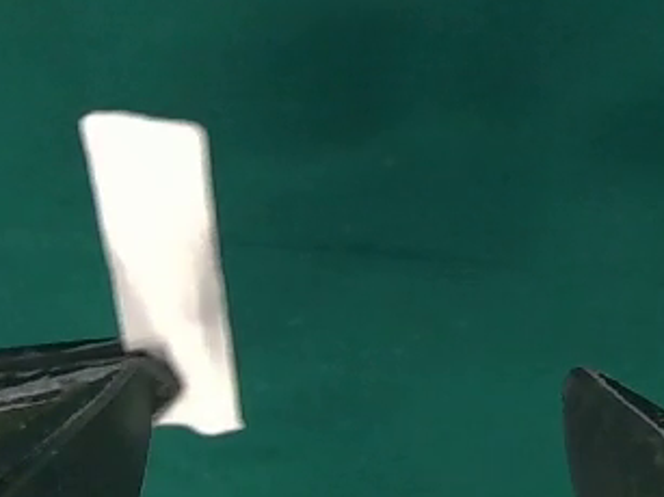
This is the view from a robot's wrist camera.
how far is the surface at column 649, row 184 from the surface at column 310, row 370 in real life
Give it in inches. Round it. 6
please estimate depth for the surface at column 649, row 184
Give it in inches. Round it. 8
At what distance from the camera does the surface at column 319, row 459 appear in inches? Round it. 12
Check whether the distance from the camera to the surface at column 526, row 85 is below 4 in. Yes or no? No.
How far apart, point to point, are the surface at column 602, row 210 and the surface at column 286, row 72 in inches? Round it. 4
